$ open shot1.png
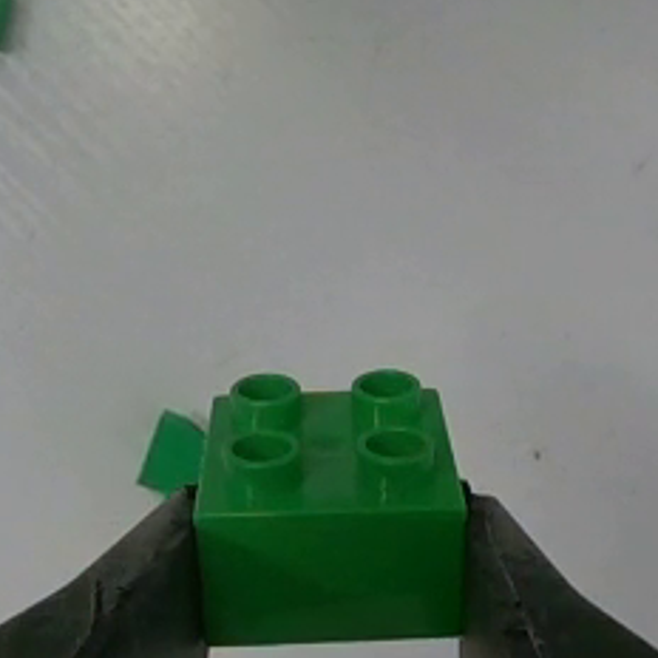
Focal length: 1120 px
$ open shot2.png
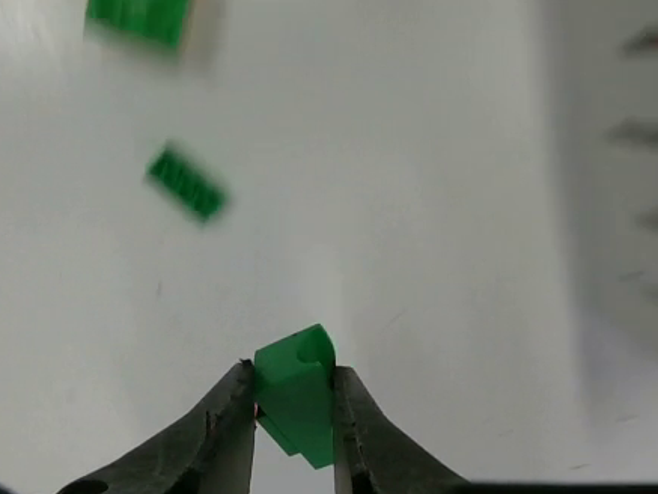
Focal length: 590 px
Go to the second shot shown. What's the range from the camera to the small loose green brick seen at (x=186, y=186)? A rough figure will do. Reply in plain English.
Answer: Estimated at 25 centimeters.
